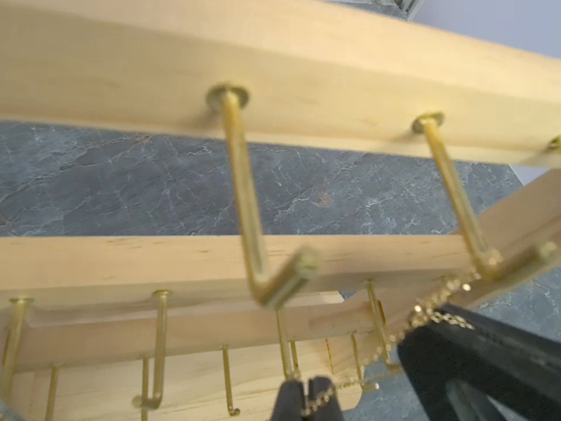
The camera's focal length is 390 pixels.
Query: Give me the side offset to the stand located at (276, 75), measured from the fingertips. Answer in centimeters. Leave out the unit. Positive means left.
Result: +0.3
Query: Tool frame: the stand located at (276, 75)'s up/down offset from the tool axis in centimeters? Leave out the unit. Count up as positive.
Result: +7.3
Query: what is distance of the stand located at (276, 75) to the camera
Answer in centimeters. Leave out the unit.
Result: 6.4
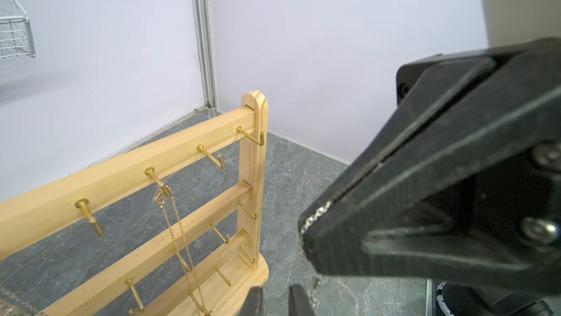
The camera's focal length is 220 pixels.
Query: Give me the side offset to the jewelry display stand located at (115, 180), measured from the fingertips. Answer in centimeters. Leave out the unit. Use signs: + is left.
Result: +10.3
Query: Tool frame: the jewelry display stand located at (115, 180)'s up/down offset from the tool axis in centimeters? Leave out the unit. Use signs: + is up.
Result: +1.6
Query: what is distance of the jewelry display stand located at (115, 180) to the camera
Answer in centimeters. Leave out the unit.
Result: 14.7
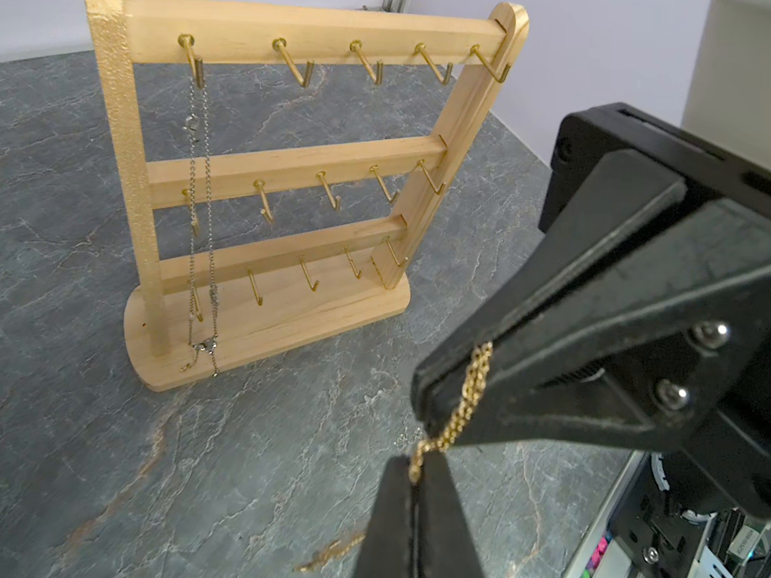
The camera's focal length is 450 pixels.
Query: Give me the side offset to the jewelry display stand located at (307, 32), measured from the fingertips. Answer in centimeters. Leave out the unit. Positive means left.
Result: +4.7
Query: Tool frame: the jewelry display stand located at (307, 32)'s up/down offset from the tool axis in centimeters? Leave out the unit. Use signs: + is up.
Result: +7.0
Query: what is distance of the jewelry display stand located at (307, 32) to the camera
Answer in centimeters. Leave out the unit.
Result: 21.3
